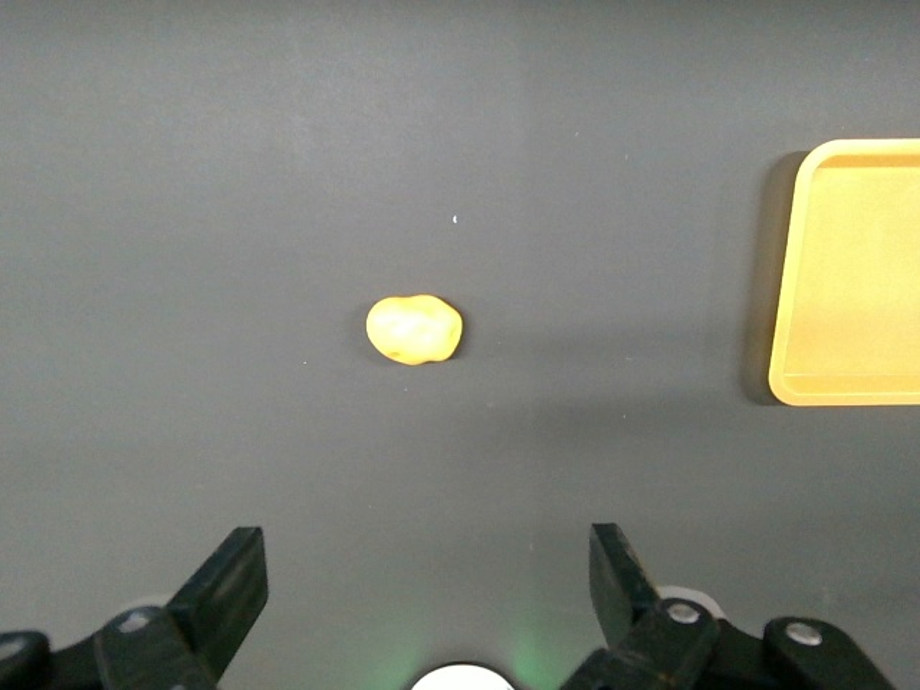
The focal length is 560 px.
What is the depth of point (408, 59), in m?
0.523
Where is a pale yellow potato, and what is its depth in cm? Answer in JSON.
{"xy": [417, 329], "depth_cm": 53.0}
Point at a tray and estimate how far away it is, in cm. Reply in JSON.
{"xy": [848, 315], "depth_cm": 58.1}
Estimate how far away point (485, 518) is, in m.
0.643
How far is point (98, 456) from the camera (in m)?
0.623
